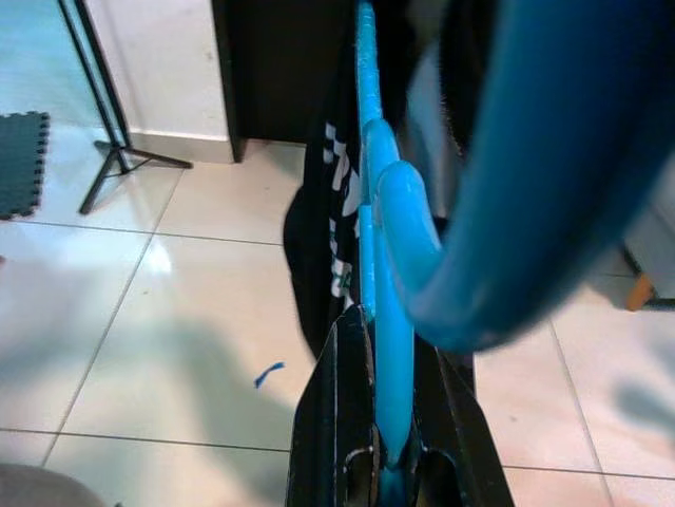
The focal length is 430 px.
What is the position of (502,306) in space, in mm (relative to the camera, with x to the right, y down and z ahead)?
(22, 8, 58)

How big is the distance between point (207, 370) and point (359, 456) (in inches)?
38.30

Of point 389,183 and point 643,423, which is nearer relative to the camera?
point 389,183

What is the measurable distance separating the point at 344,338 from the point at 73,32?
130.3 cm

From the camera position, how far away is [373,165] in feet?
0.29

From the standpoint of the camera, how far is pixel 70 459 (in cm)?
82.3

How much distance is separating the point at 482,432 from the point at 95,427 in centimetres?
100.1

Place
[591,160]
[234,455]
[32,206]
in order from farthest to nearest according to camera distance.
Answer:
1. [32,206]
2. [234,455]
3. [591,160]

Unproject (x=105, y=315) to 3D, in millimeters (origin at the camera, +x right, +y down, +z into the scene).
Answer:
(-553, 164, 1012)

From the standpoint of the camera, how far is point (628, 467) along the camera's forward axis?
866mm

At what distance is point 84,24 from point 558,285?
1373 millimetres

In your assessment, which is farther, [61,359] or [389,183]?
[61,359]

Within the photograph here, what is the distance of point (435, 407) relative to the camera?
0.228 feet

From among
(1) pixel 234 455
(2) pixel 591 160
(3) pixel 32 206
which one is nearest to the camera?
(2) pixel 591 160

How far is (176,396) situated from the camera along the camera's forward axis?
91.0 cm

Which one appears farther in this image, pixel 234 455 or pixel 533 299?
pixel 234 455

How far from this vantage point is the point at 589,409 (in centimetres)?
93.7

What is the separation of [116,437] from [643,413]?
1123 millimetres

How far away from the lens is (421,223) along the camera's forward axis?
0.206ft

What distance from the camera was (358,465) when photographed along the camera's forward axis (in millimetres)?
64

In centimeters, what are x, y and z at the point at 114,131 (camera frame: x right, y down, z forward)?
(-65.7, -33.7, 124.9)

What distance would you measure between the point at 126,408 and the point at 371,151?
0.98m

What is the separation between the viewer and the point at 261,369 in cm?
97.3
